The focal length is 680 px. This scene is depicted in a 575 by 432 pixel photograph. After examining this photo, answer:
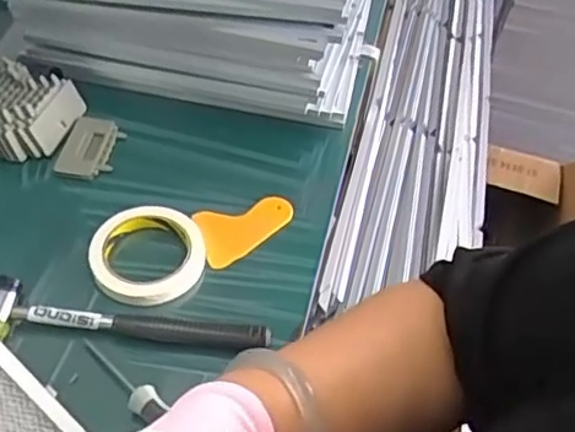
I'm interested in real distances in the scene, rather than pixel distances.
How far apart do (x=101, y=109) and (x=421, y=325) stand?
0.519m

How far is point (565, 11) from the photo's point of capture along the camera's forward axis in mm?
1444

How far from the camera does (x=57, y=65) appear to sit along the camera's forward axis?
78.1 cm

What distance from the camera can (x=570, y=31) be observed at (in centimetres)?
146.6

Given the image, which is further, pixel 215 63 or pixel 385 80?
pixel 385 80

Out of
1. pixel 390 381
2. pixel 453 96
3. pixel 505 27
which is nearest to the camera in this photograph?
pixel 390 381

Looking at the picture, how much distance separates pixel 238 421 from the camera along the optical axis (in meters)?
0.315

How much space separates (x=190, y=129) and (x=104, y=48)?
0.131 metres

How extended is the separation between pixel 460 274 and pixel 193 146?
0.450 metres

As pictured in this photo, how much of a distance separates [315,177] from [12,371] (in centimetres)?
41.7

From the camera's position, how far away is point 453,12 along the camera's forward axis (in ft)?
3.730

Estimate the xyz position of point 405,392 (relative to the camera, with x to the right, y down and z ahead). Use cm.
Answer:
(6.7, 10.1, 39.2)

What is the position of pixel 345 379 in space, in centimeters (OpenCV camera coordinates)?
(3.1, 8.8, 36.8)

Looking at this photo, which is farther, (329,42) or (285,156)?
(285,156)

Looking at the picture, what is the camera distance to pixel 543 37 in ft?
4.896

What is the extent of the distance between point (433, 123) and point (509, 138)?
76.1 centimetres

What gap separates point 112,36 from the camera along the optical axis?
0.718m

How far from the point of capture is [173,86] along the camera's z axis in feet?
2.525

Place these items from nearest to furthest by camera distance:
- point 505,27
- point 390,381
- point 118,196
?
1. point 390,381
2. point 118,196
3. point 505,27

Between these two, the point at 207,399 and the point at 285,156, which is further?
the point at 285,156

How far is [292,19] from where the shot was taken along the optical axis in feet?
2.187

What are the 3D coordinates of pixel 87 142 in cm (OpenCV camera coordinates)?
(-21.3, -7.8, 72.8)
